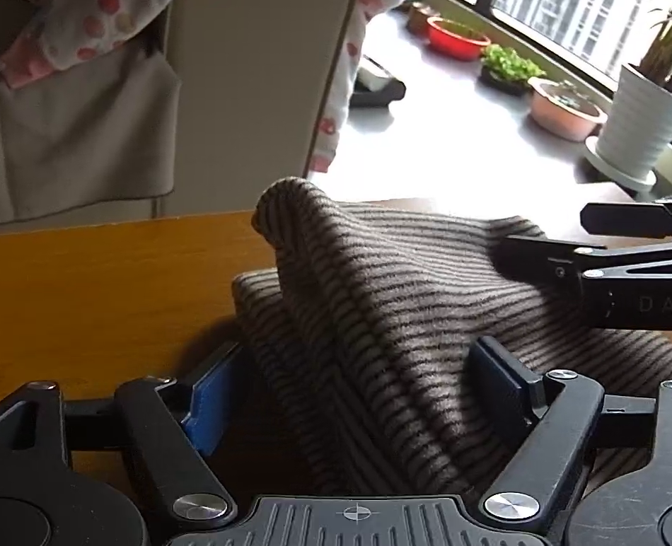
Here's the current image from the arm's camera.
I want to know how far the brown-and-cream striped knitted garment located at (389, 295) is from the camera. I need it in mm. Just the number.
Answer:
141
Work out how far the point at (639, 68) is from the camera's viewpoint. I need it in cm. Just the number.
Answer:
161.2
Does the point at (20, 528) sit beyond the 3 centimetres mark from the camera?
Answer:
Yes
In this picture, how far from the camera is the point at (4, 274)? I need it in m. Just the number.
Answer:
0.199
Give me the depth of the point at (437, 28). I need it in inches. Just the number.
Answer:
95.3
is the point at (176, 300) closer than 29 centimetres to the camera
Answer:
Yes
